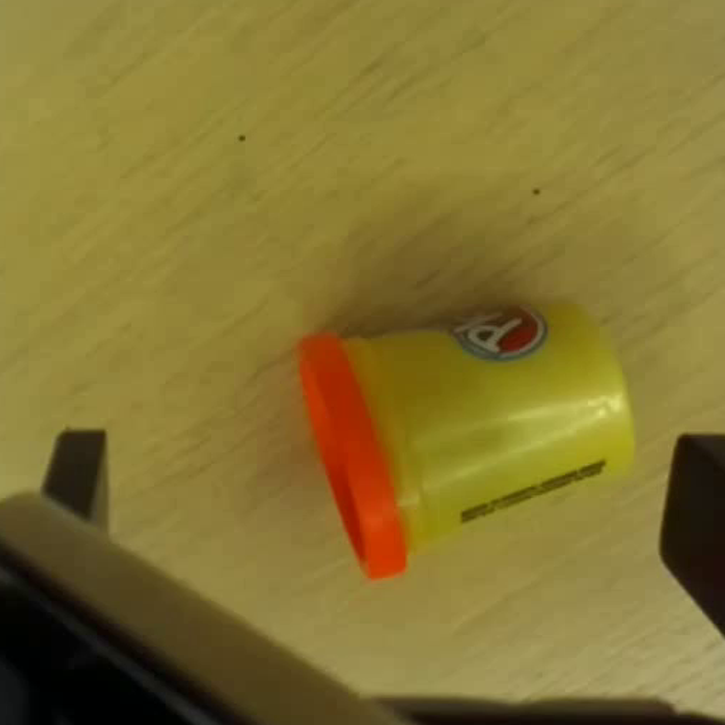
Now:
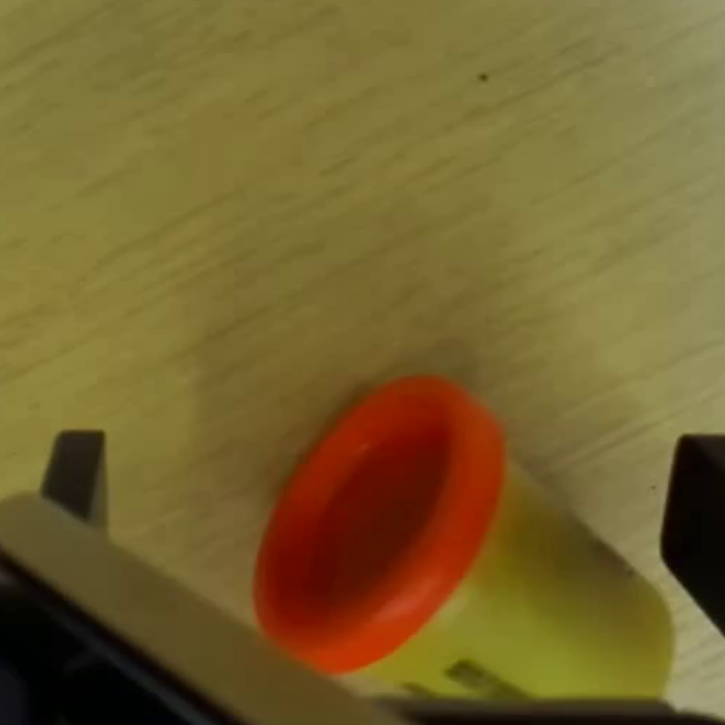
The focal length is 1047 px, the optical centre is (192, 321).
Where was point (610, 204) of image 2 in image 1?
[663, 269]
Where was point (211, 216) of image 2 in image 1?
[334, 326]
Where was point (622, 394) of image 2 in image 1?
[698, 417]
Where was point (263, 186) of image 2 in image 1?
[371, 297]
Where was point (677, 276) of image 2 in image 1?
out of view
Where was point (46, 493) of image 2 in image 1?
on the gripper
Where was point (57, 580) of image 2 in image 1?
on the gripper
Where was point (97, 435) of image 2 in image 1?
on the gripper
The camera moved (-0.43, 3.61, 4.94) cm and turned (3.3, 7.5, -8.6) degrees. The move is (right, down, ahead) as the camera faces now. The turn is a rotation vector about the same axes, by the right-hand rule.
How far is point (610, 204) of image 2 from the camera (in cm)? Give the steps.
Match in image 1: (663, 269)
Lens distortion: small
Corrected for the turn = (663, 269) rotated by (-3.3, -7.5, 8.6) degrees = (505, 388)
Shift in y = 388 - 204 = 184 px
Pixels from centre = 388 - 321 = 67 px
Depth = (focal length * move down - pixels from centre * move ahead) / shift = (1047 * 3.61 - 67 * 4.94) / 184 = (3779.67 - 330.98) / 184 = 3448.69 / 184 = 18.7 cm
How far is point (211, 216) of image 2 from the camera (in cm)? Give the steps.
Match in image 1: (334, 326)
Lens distortion: small
Corrected for the turn = (334, 326) rotated by (-3.3, -7.5, 8.6) degrees = (190, 397)
Shift in y = 397 - 216 = 181 px
Pixels from centre = 397 - 321 = 76 px
Depth = (focal length * move down - pixels from centre * move ahead) / shift = (1047 * 3.61 - 76 * 4.94) / 181 = (3779.67 - 375.44) / 181 = 3404.23 / 181 = 18.8 cm
